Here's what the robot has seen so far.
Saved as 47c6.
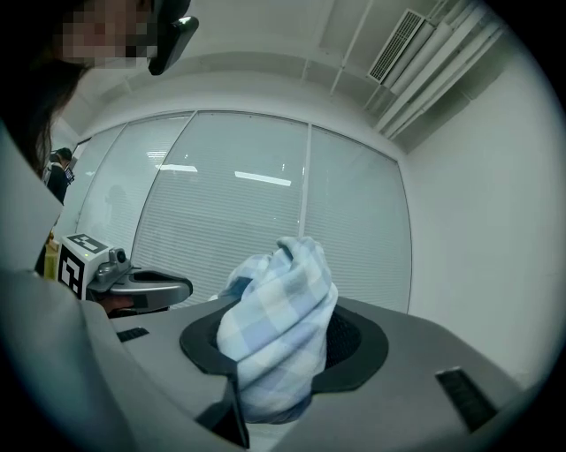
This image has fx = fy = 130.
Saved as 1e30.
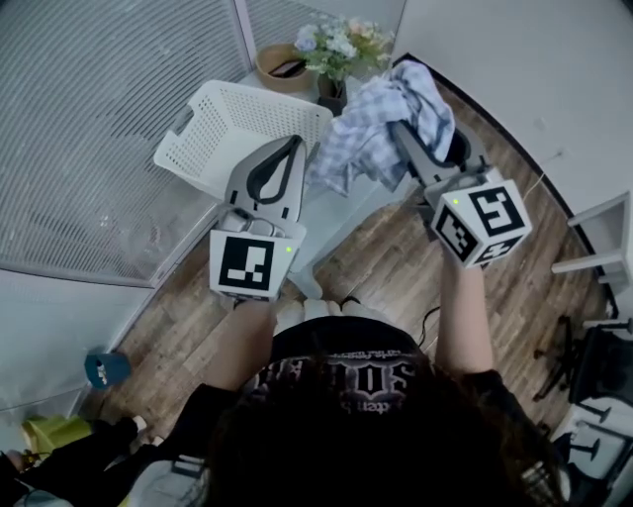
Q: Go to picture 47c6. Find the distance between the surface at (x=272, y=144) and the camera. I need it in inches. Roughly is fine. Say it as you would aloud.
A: Thirty-six inches
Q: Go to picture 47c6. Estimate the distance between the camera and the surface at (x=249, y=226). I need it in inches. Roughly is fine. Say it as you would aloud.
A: Thirty inches
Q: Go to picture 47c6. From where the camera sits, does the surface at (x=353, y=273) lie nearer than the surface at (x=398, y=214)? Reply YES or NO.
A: YES
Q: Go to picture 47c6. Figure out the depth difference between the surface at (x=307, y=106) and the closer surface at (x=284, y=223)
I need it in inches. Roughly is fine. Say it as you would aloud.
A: Twelve inches
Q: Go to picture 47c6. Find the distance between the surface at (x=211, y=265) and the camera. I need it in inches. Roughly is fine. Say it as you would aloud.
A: Twenty-seven inches
